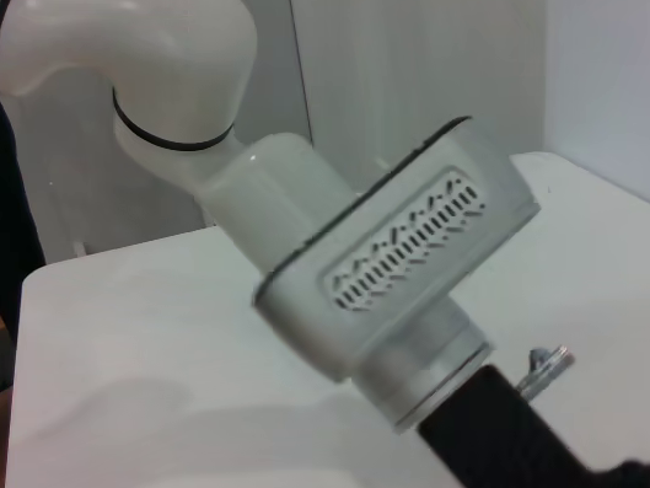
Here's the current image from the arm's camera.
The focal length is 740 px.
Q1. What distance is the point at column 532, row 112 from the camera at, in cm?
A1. 95 centimetres.

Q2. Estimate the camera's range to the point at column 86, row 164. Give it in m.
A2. 2.01 metres.

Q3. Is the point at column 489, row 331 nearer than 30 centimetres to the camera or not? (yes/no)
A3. No.

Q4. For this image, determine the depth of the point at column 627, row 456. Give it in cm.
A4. 44 centimetres.

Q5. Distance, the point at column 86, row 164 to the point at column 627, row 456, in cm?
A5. 180 centimetres.

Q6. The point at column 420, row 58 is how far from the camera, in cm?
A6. 129 centimetres.

